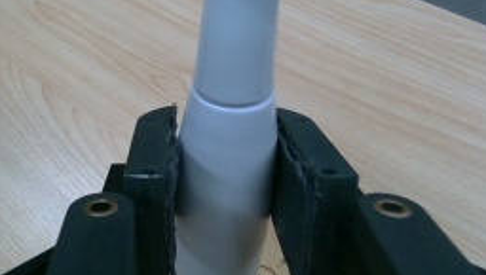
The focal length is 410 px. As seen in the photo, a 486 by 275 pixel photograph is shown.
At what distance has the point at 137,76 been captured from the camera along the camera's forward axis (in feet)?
0.875

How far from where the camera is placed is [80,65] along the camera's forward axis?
0.267 m

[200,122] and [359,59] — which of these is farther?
[359,59]

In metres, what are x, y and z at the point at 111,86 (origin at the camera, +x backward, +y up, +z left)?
(-0.261, 0.034, 0.087)

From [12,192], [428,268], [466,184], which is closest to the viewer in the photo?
[428,268]

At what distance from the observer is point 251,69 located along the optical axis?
0.080 m

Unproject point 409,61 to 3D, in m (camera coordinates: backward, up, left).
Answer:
(-0.300, 0.053, -0.113)

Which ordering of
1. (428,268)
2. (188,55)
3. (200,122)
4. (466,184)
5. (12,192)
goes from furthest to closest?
(188,55) > (466,184) > (12,192) > (200,122) > (428,268)

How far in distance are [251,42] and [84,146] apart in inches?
7.28

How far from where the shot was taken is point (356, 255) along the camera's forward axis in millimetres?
77

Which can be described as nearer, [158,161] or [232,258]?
[158,161]

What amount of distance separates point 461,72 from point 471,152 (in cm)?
6.5

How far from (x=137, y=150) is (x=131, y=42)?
22.0 cm

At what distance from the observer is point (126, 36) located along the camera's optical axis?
0.935ft

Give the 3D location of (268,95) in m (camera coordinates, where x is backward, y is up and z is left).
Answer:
(-0.085, 0.009, -0.005)

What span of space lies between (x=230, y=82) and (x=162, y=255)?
0.035 m

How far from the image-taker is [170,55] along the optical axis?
280 millimetres

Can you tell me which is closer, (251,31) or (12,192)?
(251,31)

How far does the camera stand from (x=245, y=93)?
8.2cm

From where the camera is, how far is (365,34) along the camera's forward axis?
310 mm

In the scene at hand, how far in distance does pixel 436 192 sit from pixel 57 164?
214 millimetres

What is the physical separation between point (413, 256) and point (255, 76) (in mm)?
40

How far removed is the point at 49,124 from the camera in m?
0.240
